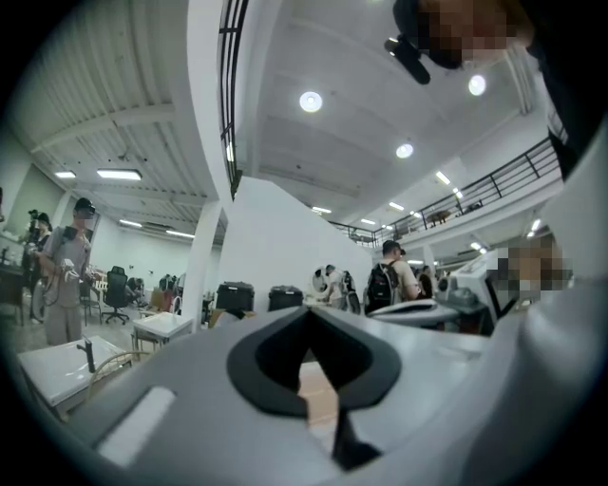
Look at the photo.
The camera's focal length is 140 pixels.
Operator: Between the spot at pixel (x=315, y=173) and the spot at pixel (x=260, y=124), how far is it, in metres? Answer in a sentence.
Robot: The distance of the spot at pixel (x=260, y=124) from the spot at pixel (x=315, y=173) is about 3.19 m.
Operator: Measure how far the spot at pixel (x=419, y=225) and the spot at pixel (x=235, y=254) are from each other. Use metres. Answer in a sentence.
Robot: The straight-line distance between the spot at pixel (x=419, y=225) and the spot at pixel (x=235, y=254) is 6.41 m.
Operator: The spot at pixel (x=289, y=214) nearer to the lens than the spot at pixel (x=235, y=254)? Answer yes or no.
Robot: No.
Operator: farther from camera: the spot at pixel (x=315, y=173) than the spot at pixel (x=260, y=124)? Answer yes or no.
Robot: Yes.
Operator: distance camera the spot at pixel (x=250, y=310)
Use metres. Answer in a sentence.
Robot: Measured from the camera, the spot at pixel (x=250, y=310) is 2.03 m away.
